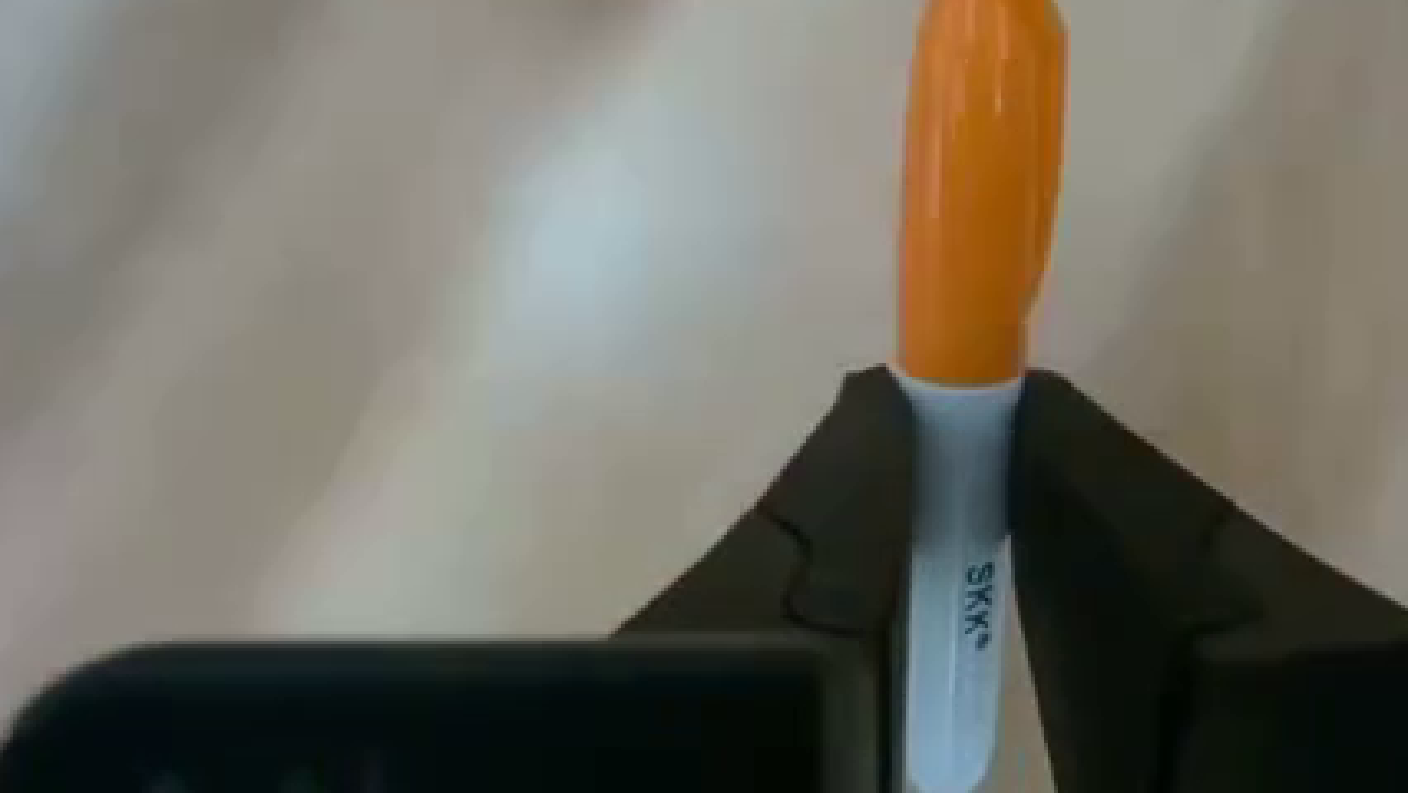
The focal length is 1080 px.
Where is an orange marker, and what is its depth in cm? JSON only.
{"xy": [986, 67], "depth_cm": 8.7}
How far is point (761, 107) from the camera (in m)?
0.161
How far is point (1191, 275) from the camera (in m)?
0.160
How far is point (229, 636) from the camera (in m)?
0.152
